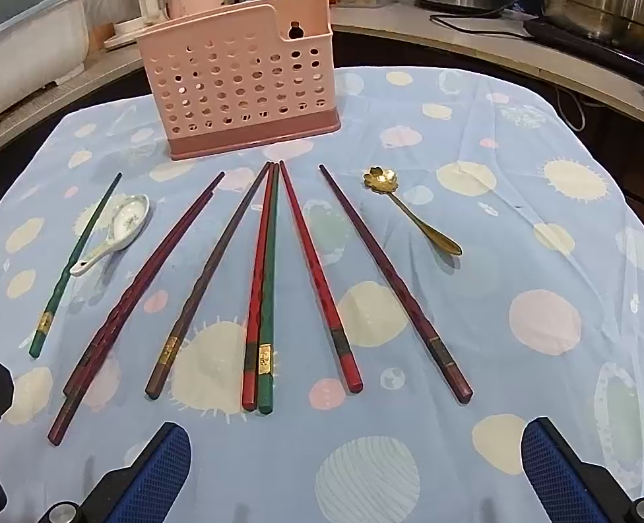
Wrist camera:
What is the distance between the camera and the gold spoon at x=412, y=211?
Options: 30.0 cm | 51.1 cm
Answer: 30.0 cm
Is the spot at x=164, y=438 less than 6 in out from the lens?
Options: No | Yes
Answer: Yes
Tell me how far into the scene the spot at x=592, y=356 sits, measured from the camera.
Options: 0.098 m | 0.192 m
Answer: 0.192 m
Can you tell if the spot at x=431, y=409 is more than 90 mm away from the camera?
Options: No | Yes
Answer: Yes
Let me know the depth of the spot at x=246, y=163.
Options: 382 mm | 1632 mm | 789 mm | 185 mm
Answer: 382 mm
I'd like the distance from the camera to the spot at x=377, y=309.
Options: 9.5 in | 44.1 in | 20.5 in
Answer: 9.5 in
